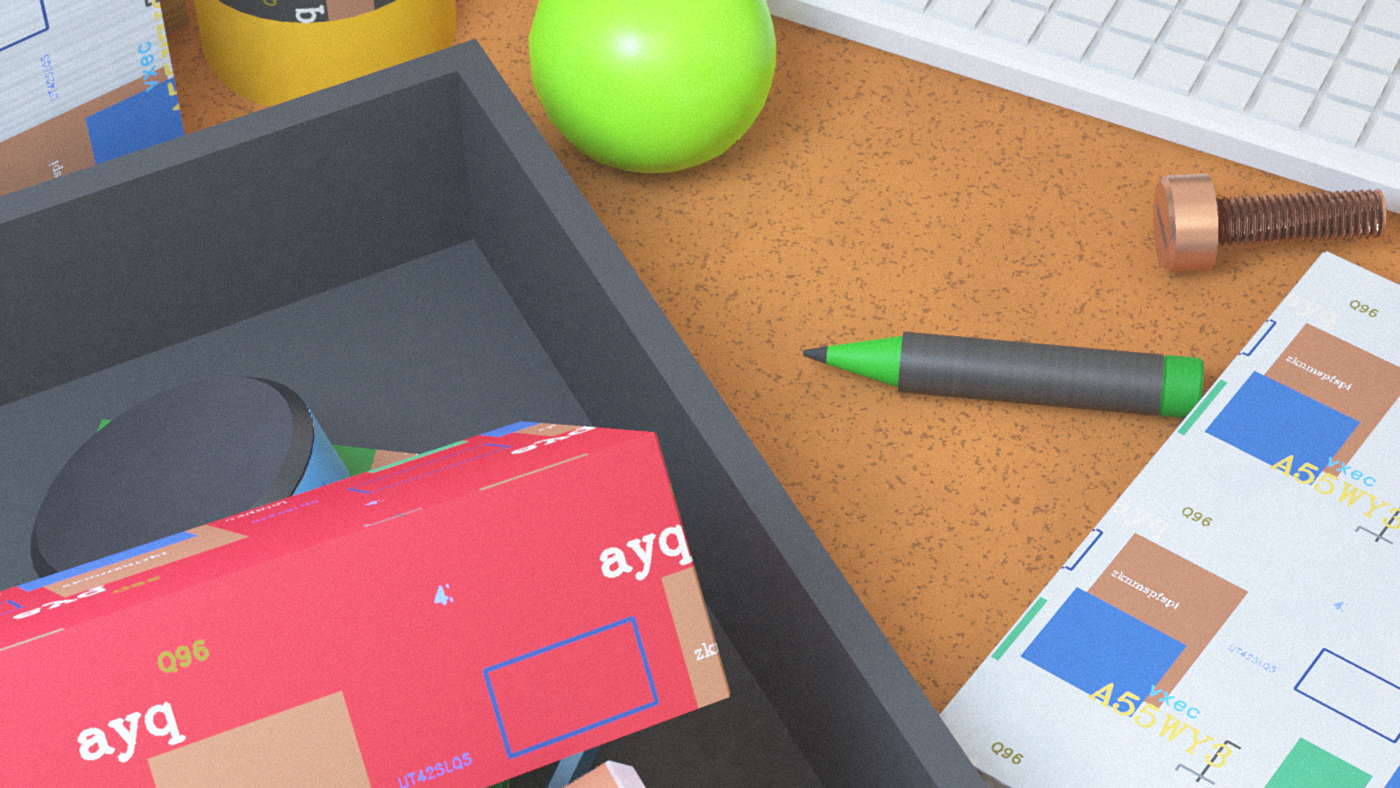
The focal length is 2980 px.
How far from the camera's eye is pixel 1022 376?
895 mm

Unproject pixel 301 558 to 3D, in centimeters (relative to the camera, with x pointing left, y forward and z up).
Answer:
(8.8, 66.1, -3.7)

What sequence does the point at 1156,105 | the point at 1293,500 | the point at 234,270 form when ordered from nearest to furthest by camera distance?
the point at 1293,500, the point at 234,270, the point at 1156,105

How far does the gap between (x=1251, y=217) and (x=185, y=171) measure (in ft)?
1.082

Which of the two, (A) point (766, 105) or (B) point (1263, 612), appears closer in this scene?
(B) point (1263, 612)

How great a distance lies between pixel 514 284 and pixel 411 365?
0.135ft

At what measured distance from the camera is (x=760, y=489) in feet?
2.588

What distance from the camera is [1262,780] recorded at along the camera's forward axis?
0.792 meters

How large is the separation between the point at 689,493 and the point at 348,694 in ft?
0.614

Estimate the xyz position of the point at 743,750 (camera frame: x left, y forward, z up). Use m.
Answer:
(-0.012, 0.820, -0.098)

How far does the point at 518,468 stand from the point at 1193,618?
0.752 ft

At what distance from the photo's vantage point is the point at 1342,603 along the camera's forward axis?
2.729 feet

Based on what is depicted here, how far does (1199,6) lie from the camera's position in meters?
1.006

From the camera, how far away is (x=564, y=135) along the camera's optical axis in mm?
958

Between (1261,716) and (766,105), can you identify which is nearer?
(1261,716)

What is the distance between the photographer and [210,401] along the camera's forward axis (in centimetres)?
82.1

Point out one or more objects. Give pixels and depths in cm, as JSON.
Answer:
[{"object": "marker", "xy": [1025, 372], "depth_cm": 89.5}]

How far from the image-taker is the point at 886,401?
910 mm
